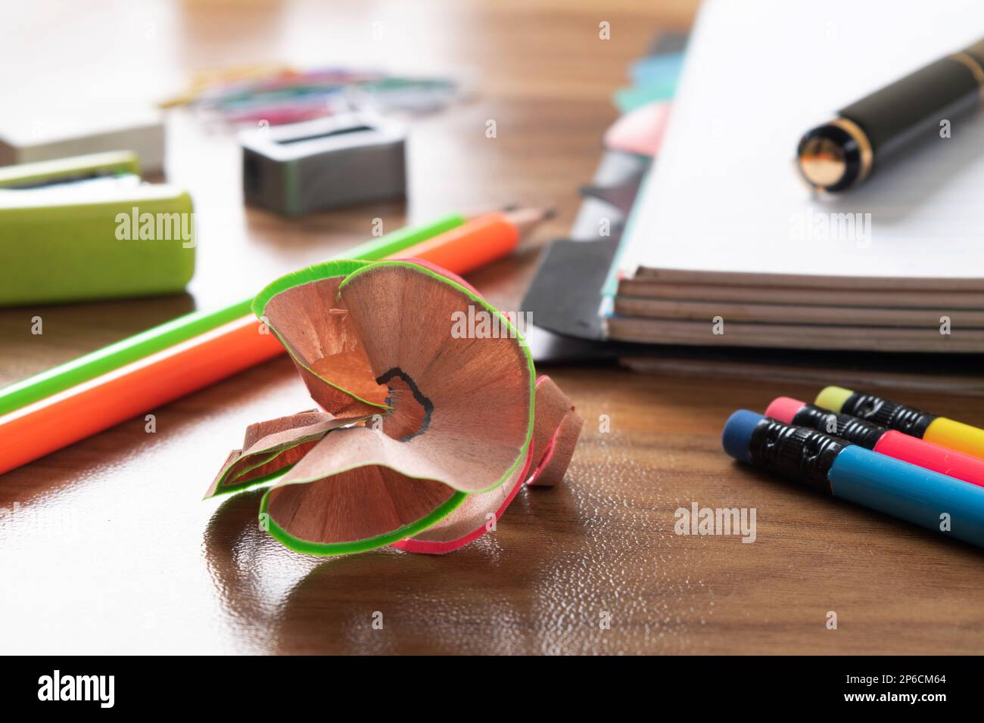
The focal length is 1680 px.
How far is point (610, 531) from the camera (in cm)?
25.4
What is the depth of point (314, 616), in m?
0.23
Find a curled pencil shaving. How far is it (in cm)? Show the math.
Pixel: (399, 415)
Edge pixels: (254, 424), (579, 432)
Size in the image = sqrt((579 - 254)^2 + (432 - 424)^2) = 325 px
Real size: about 4.8 cm
Distance = focal length * real size / size in the image = 1680 * 4.8 / 325 = 24.8 cm
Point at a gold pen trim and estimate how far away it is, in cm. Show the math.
Pixel: (861, 144)
Edge pixels: (846, 118), (867, 176)
Size in the image = sqrt((867 - 846)^2 + (176 - 118)^2) = 62 px
Real size: about 1.2 cm
Distance = focal length * real size / size in the image = 1680 * 1.2 / 62 = 32.5 cm
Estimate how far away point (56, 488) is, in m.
0.26
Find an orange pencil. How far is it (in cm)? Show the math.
Pixel: (478, 240)
Edge pixels: (402, 255), (549, 215)
Size in the image = sqrt((549 - 402)^2 + (255 - 215)^2) = 152 px
Real size: about 3.2 cm
Distance = focal length * real size / size in the image = 1680 * 3.2 / 152 = 35.4 cm
